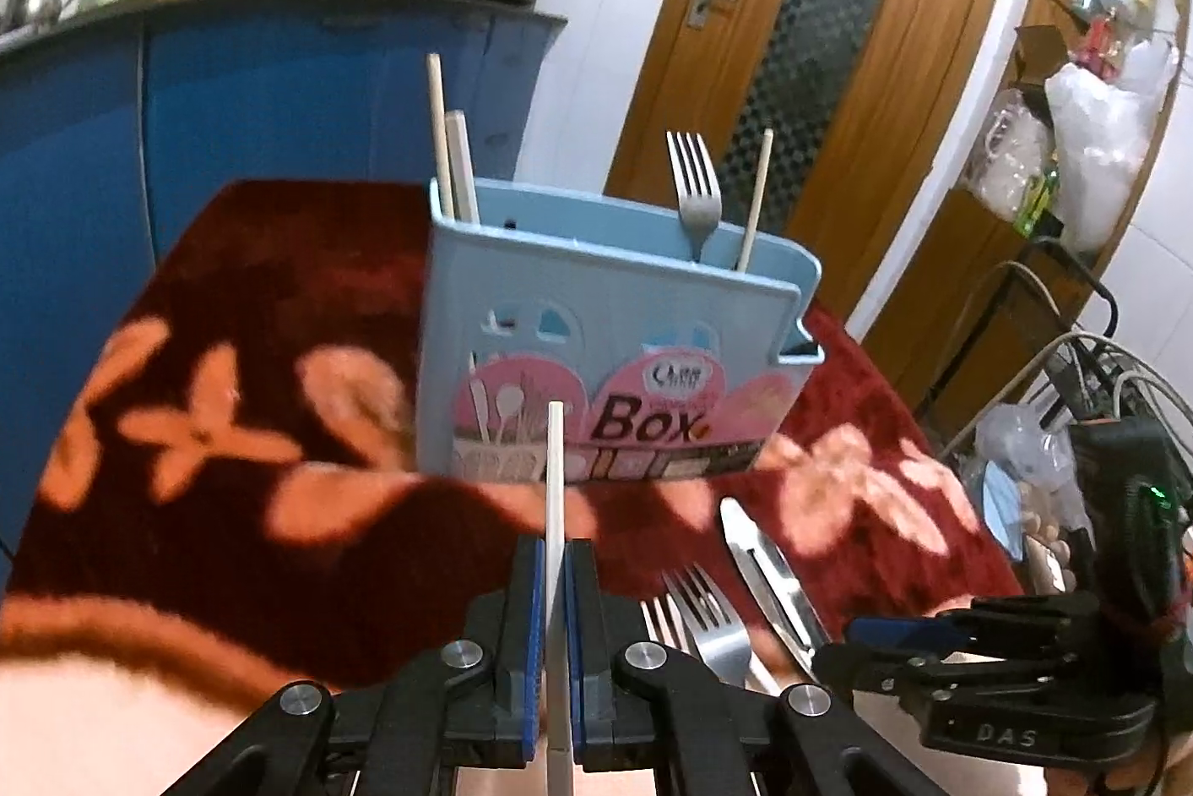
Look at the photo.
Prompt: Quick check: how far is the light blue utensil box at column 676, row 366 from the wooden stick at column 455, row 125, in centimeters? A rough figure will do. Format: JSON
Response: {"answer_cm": 13}

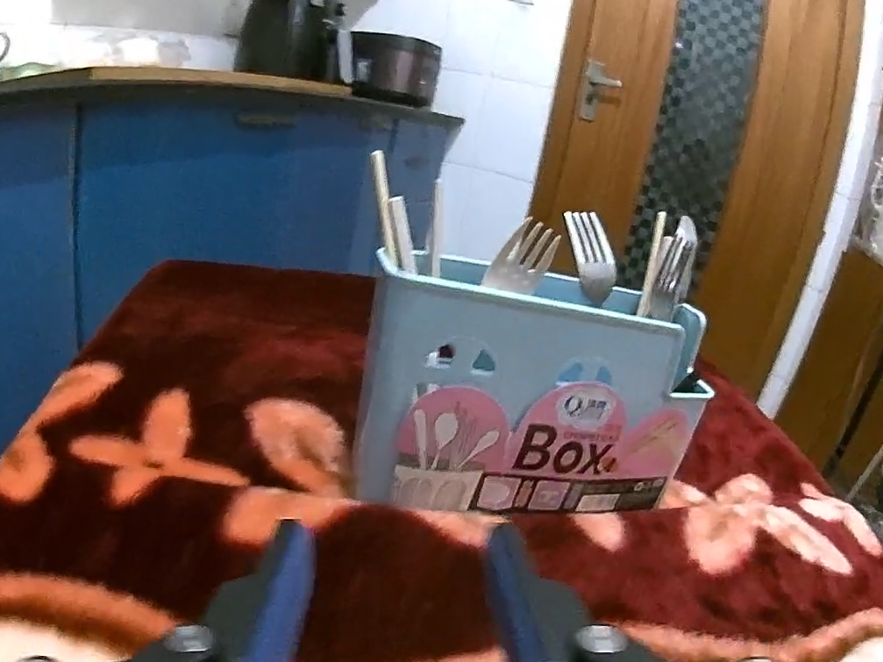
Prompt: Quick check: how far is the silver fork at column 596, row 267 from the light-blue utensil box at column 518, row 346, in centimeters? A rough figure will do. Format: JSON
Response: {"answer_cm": 10}

